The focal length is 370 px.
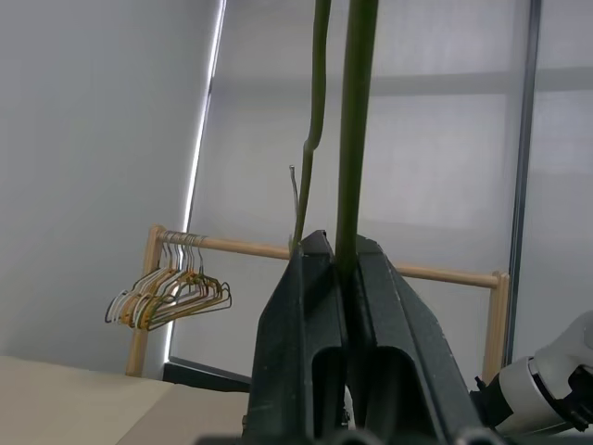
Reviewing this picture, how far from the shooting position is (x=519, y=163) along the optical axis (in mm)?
1090

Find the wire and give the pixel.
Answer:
(357, 139)

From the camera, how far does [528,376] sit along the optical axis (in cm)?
32.9

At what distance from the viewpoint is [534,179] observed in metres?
1.07

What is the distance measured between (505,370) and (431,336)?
36.9 centimetres

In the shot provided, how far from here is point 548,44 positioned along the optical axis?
1.07 meters

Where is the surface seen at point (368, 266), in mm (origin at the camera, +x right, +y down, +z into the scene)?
(14, 8, 73)

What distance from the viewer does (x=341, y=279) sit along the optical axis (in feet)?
0.24

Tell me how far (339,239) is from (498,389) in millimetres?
369

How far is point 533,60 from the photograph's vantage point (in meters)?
1.08

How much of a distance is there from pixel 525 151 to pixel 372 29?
1238 mm

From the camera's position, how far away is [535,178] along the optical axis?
3.503 feet

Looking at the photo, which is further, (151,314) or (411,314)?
(151,314)

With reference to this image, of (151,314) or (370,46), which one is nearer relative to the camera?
(370,46)

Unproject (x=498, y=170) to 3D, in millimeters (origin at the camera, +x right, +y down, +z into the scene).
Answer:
(619, -170, 1110)

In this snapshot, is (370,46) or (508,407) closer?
(370,46)

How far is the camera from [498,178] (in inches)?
43.61

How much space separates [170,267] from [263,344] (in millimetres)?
815
